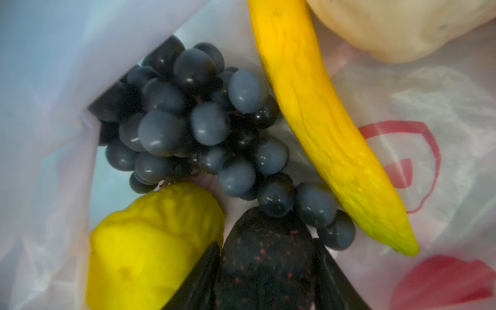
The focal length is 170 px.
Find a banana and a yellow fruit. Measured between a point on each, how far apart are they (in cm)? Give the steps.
Banana: at (322, 121), depth ≈ 7.3 cm
Yellow fruit: at (150, 247), depth ≈ 7.8 cm
Gap in the image plane ≈ 9.2 cm
Depth gap = 7.8 - 7.3 = 0.5 cm
Distance = √(gap in the image plane² + depth gap²) = √(9.2² + 0.5²) = 9.2 cm
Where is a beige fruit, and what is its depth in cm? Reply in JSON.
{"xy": [397, 24], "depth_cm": 5.3}
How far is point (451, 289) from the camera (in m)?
0.084
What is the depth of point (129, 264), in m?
0.076
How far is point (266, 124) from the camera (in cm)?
8.8
